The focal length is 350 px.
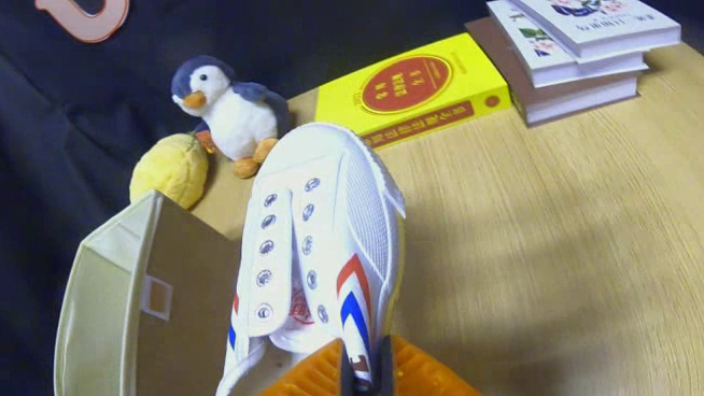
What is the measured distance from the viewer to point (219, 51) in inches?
30.54

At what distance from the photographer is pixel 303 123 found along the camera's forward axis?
638 millimetres

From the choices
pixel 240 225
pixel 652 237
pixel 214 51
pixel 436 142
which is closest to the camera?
pixel 652 237

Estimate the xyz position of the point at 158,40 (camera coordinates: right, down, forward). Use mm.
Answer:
(-514, -472, 742)

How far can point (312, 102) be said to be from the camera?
67.3 centimetres

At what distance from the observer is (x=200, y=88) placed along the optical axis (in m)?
0.529

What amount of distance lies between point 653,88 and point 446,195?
1.131ft

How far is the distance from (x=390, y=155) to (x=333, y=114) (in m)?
0.128

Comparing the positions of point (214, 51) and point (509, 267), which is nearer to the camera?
point (509, 267)

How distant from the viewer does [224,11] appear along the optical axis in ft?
2.197

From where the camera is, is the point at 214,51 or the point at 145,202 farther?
the point at 214,51

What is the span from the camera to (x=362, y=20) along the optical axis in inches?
26.51

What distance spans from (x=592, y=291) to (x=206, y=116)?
631 mm

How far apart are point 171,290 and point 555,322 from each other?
35.8cm

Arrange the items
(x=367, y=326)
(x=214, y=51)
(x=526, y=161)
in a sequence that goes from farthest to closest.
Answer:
(x=214, y=51) → (x=526, y=161) → (x=367, y=326)

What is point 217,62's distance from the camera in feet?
1.799

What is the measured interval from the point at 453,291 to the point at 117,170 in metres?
1.251

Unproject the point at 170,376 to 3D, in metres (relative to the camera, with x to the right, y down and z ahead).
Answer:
(-0.163, 0.182, 0.246)

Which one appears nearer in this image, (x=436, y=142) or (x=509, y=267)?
(x=509, y=267)

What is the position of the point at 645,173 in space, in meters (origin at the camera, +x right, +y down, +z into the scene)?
(0.312, -0.029, 0.280)

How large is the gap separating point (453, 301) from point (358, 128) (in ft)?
0.954

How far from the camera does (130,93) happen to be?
0.924 m

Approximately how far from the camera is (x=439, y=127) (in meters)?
0.454
